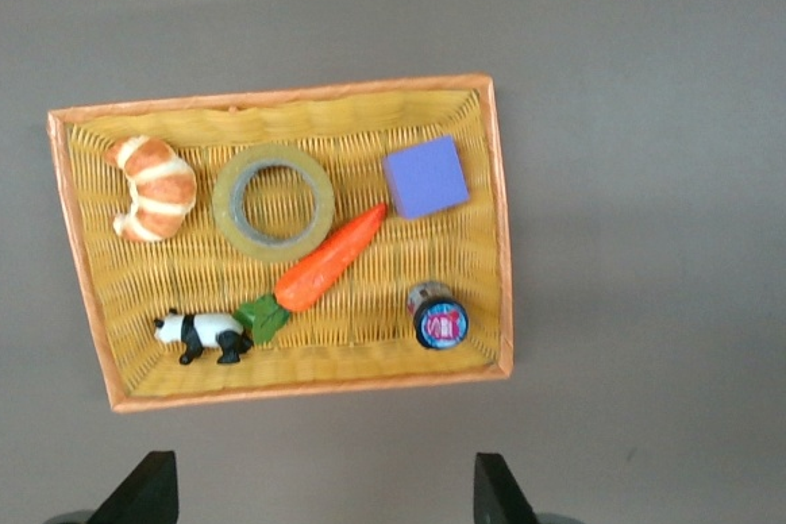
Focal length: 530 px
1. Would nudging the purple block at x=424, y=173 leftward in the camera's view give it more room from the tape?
no
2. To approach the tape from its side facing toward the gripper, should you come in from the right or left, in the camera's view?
right
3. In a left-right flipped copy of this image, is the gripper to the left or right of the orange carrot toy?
left
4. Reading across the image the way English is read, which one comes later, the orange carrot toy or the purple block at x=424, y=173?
the purple block
